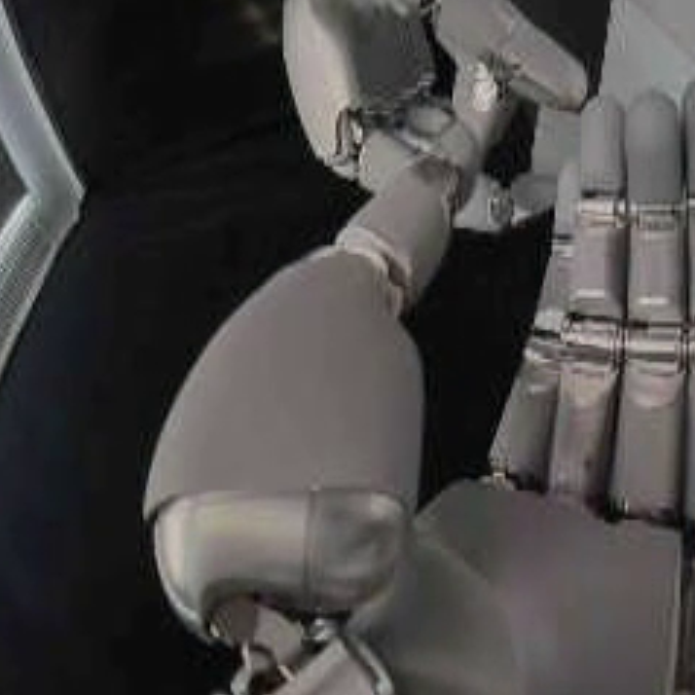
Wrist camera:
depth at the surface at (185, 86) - 1.35 m
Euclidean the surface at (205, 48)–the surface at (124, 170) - 0.64 m
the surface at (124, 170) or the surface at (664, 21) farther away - the surface at (124, 170)
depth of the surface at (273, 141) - 1.46 m
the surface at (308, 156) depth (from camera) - 1.31 m
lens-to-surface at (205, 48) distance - 1.24 m
